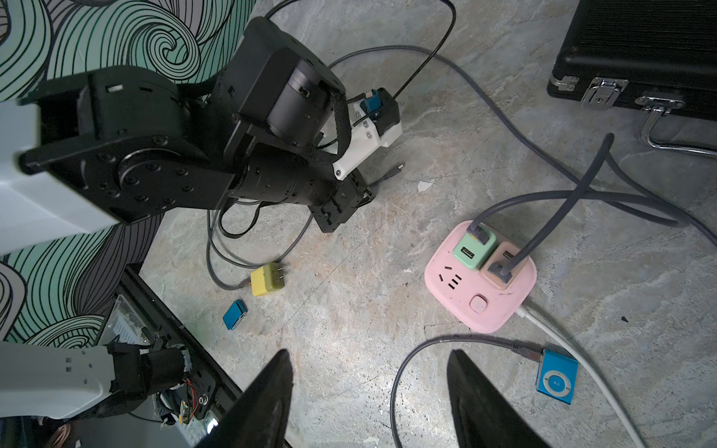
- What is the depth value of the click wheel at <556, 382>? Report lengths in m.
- 0.25 metres
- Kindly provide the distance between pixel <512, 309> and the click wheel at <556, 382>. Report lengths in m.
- 0.08 metres
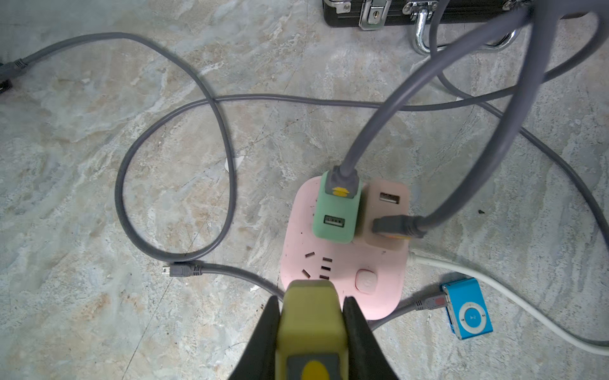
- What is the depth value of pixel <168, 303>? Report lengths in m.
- 0.19 metres
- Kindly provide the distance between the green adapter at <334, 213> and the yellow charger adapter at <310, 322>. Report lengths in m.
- 0.06 metres
